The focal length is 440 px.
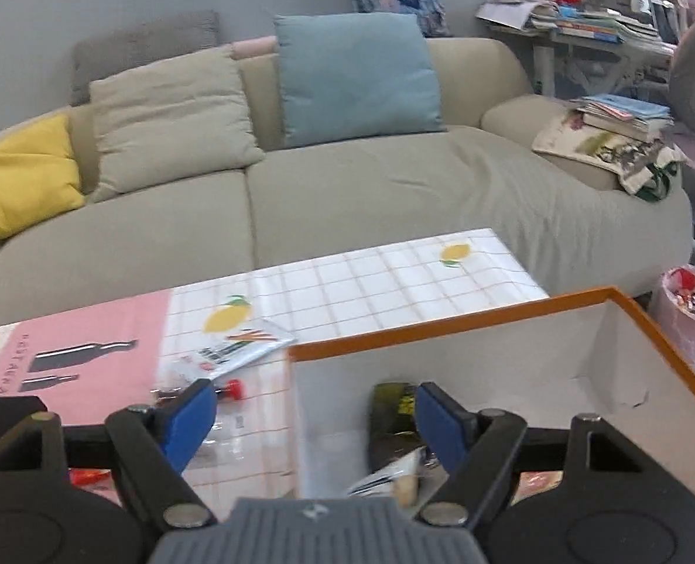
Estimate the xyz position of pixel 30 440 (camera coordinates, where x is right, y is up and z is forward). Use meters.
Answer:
(-0.062, -0.032, 0.066)

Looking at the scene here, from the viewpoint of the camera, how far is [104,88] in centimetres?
101.5

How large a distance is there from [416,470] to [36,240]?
0.973 metres

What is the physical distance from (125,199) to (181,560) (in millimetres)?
1039

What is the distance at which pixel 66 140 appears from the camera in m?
1.044

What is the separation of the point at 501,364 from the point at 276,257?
431 mm

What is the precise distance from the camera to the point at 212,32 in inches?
46.25

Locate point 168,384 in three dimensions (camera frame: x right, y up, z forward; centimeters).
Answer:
(-19.7, -11.4, 45.1)

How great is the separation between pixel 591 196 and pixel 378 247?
0.496 metres

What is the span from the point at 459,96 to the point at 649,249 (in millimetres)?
754

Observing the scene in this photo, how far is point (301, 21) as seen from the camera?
1099mm

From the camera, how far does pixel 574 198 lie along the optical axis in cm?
79.3

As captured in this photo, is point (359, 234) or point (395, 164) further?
point (395, 164)

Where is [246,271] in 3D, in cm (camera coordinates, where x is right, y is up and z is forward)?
(-15.7, 1.6, 67.4)

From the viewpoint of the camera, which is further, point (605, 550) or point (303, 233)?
point (303, 233)

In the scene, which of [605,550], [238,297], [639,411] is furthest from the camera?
[238,297]

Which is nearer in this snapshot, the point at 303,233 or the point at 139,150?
the point at 303,233

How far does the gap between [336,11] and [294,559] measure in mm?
1539

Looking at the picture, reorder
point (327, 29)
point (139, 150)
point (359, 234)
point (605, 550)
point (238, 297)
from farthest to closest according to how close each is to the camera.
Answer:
point (327, 29), point (139, 150), point (359, 234), point (238, 297), point (605, 550)

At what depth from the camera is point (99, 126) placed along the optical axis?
39.72 inches

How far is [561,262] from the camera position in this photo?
0.778 metres

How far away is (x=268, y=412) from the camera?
16.19 inches

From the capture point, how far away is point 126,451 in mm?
69
